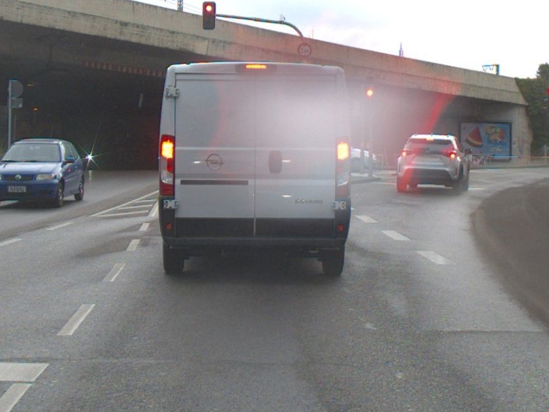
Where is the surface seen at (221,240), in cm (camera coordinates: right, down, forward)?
(-54, 33, 1070)

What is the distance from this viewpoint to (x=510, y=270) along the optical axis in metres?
11.2

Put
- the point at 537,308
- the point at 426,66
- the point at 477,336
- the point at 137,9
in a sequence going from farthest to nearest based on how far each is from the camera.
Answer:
the point at 426,66 → the point at 137,9 → the point at 537,308 → the point at 477,336

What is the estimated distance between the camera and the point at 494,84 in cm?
7291

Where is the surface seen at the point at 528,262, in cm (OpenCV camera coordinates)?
(286, 59, 1186)

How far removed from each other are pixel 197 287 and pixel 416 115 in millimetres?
67972

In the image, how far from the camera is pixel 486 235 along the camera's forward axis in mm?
15098

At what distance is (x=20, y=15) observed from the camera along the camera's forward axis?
4043 centimetres

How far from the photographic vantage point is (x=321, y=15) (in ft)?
133

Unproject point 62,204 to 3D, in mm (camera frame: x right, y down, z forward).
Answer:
(-4625, -33, 22534)

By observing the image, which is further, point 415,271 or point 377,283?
point 415,271

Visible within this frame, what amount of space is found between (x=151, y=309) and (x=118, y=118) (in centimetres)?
7020

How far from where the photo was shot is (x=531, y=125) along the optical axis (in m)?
78.5

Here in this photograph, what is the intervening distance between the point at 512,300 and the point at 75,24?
3546 centimetres

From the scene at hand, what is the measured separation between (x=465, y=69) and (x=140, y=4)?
99.1ft

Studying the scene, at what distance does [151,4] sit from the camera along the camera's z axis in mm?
46317

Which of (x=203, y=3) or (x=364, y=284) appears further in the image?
(x=203, y=3)

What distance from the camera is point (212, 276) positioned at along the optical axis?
11.0 meters

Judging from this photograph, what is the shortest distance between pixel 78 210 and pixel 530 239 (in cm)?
960

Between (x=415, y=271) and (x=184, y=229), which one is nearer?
(x=184, y=229)

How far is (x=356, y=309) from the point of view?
9.08 m

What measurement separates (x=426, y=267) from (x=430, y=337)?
14.1 ft

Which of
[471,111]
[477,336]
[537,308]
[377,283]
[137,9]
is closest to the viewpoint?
[477,336]
